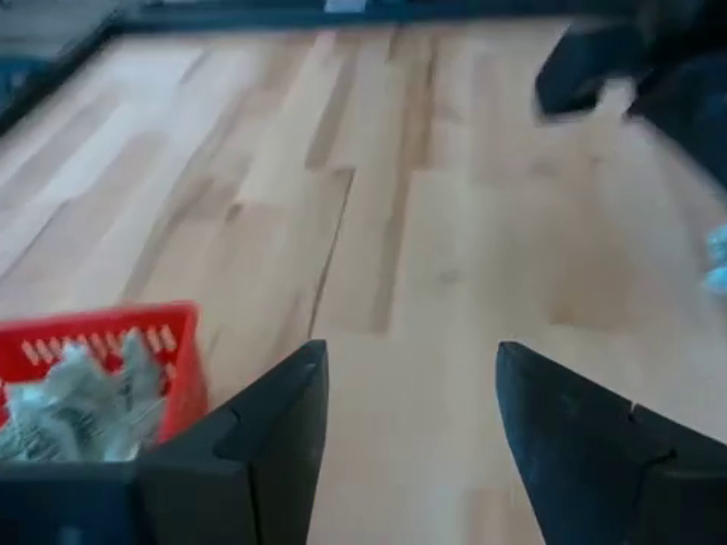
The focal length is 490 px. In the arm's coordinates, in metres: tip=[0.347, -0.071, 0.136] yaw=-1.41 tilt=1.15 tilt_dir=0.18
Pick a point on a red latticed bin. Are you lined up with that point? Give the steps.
Red latticed bin: pixel (9, 350)
Going straight down, the gripper lands: below the picture
Gap right in the picture ≈ -0.190 m
Gap up in the picture ≈ 0.079 m
Picture right, in the arm's axes = (cos(yaw), sin(yaw)) = (cos(-1.41), sin(-1.41)) = (0.160, -0.987)
Picture up, in the arm's axes = (-sin(yaw), cos(yaw)) = (0.987, 0.160)
Move = gap right · picture right + gap up · picture up = -0.190 · (0.160, -0.987) + 0.079 · (0.987, 0.160) = (0.048, 0.200) m
Target = tip + move = (0.347, -0.071) + (0.048, 0.200) = (0.395, 0.129) m
Length of the move = √(0.048² + 0.200²) = 0.206 m
Lined up (within 0.02 m)? 0.206 ≥ 0.02, so no
